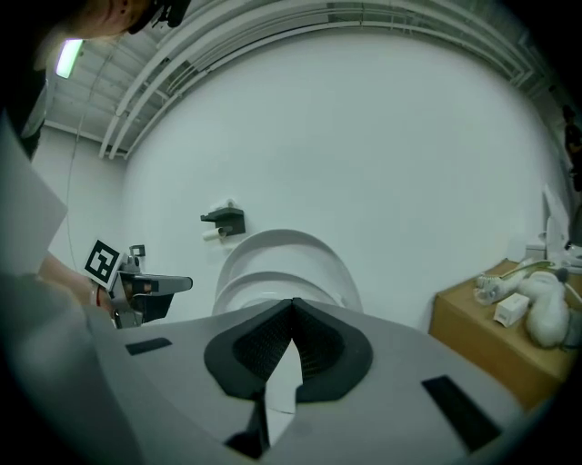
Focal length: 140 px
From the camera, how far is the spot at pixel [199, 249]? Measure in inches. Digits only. 25.0
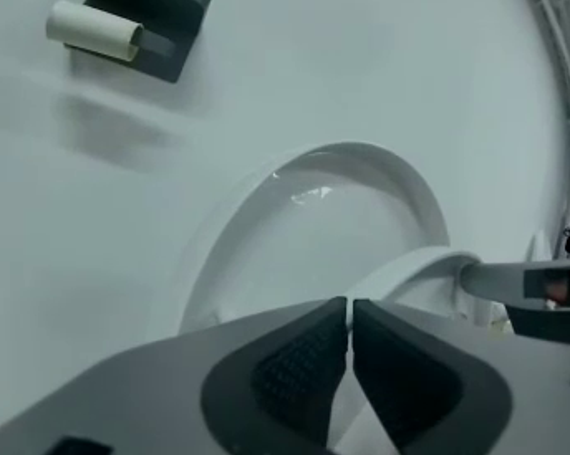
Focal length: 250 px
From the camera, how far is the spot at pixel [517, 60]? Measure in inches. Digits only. 27.2
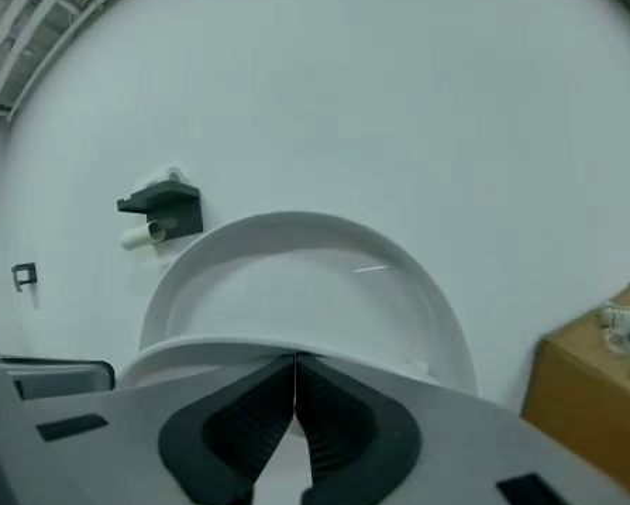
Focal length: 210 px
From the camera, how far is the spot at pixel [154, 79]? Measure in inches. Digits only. 15.8
